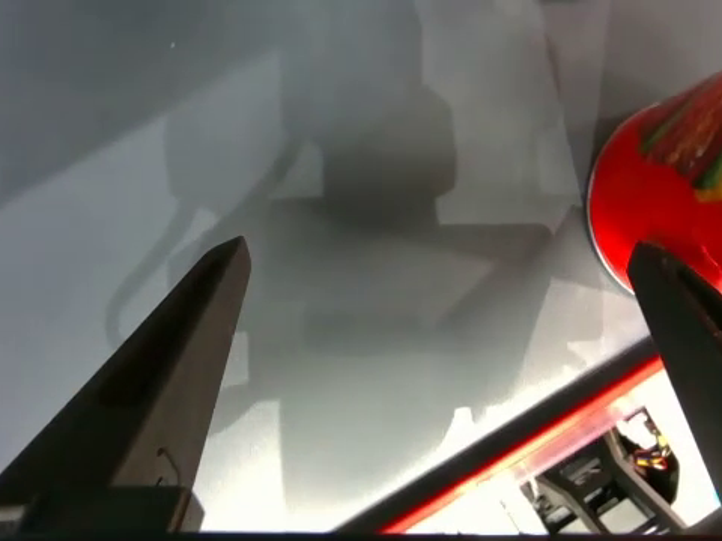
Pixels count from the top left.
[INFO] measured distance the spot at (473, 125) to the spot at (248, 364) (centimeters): 10
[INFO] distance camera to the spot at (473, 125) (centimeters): 15
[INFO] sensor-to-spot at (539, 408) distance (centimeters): 15
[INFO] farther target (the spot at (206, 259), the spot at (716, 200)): spot at (206, 259)
